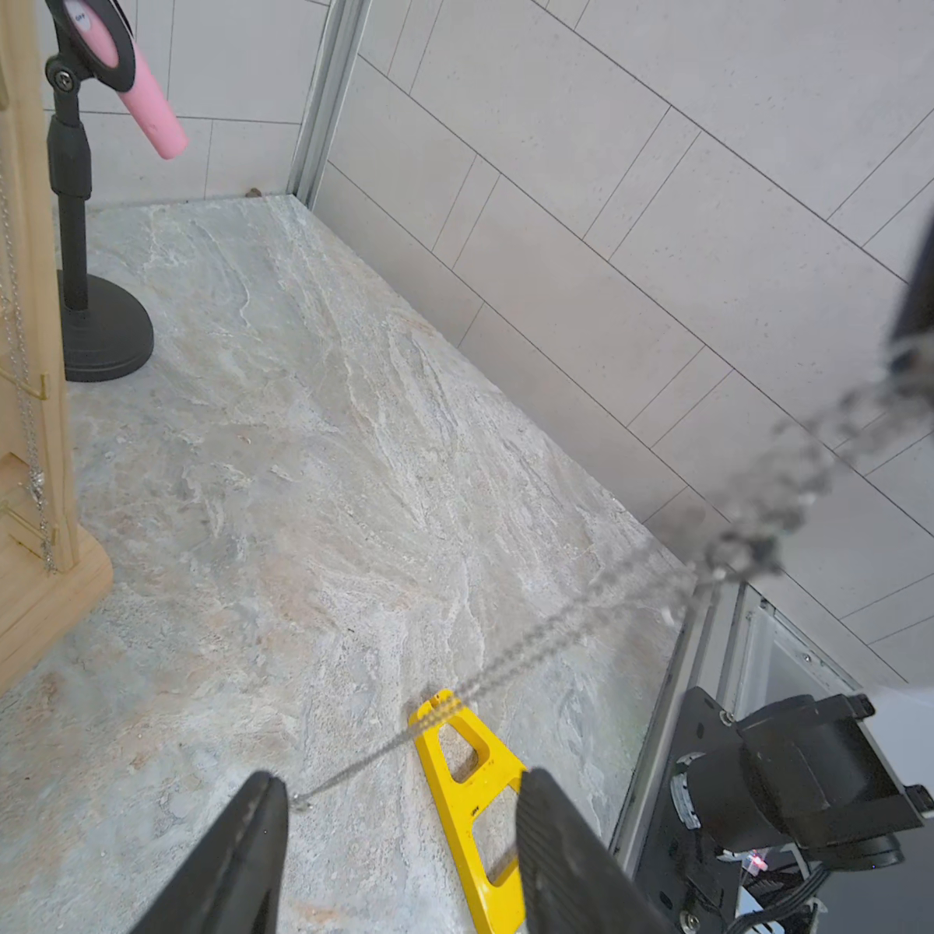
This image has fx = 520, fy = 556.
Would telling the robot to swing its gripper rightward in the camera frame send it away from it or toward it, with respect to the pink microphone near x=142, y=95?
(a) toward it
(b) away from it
(b) away from it
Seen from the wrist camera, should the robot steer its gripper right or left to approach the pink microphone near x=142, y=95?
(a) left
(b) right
(a) left
